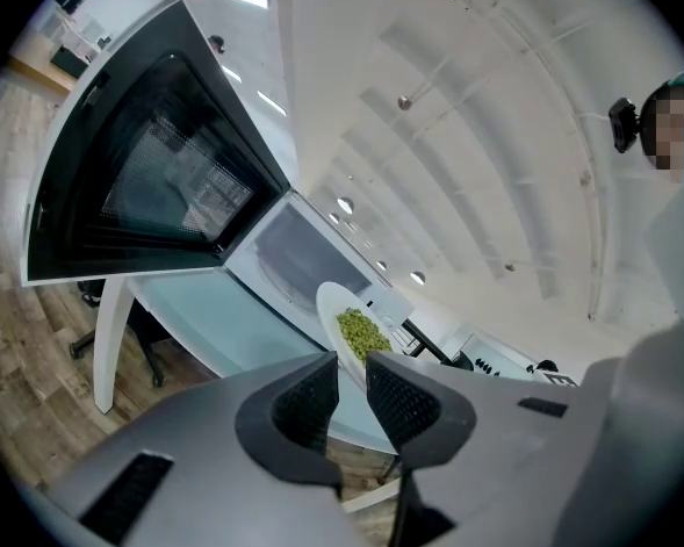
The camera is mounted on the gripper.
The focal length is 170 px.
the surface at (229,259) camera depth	36.8 centimeters
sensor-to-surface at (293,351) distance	36.0 centimeters
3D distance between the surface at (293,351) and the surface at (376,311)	21.2 centimeters
